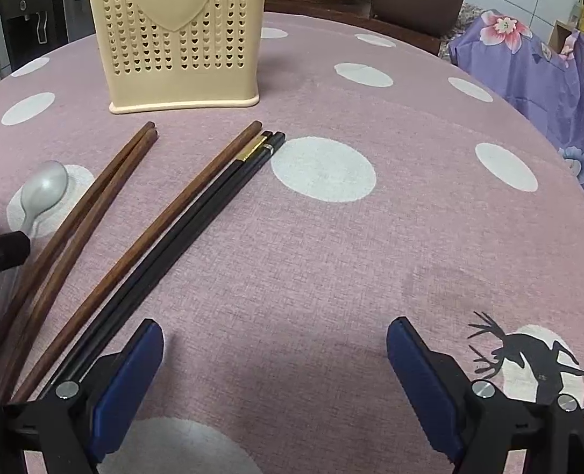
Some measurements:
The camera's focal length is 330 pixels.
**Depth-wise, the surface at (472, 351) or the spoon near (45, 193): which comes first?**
Of the spoon near (45, 193) and the surface at (472, 351), the one nearer the lens is the surface at (472, 351).

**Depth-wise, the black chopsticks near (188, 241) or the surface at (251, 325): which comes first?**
Of the surface at (251, 325) and the black chopsticks near (188, 241), the one nearer the lens is the surface at (251, 325).

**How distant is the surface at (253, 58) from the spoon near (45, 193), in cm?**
The spoon near (45, 193) and the surface at (253, 58) are 18.0cm apart.

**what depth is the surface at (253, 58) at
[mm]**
From the lens, the surface at (253, 58) is about 231mm away.

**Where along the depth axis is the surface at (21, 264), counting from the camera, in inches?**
The surface at (21, 264) is at a depth of 5.4in.

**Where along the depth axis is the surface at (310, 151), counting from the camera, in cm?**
The distance between the lens and the surface at (310, 151) is 22.5cm.

